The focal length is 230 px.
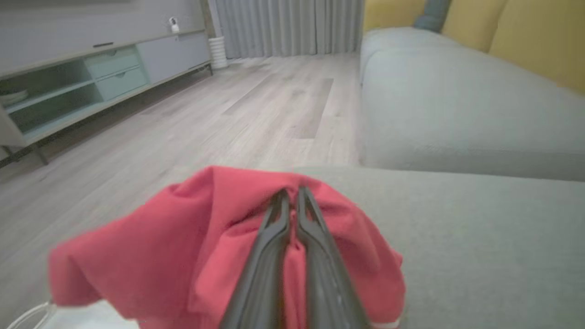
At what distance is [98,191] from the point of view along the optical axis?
3.206 feet

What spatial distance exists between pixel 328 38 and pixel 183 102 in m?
2.287

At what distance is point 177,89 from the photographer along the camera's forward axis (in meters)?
2.315

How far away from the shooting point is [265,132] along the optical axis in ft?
4.327

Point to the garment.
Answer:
(181,255)

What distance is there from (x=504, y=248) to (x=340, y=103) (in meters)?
1.505

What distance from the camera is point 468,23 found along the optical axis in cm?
136.7

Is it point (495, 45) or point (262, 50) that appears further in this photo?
point (262, 50)

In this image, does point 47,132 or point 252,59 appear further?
point 252,59

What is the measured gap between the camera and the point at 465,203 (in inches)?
10.30

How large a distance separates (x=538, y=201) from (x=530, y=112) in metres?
0.347

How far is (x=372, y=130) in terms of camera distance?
2.308 ft

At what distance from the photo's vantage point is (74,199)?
94.3 cm

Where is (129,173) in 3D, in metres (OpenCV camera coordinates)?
(-0.798, 0.045, 1.077)

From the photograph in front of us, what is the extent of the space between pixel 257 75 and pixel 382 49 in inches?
62.25

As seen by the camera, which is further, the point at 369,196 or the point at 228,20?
the point at 228,20

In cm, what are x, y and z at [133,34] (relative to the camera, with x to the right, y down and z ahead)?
(-147.4, -121.3, 206.0)

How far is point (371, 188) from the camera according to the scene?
12.07 inches
